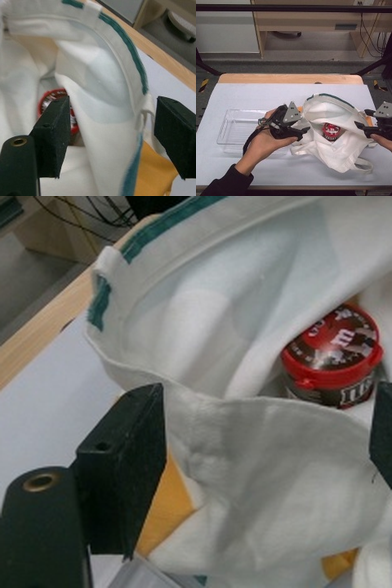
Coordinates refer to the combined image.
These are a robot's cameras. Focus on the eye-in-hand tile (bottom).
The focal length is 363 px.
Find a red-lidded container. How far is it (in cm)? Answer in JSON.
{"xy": [332, 355], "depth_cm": 22.6}
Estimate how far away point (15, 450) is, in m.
0.327
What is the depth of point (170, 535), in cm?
16.3
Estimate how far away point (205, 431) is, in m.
0.126
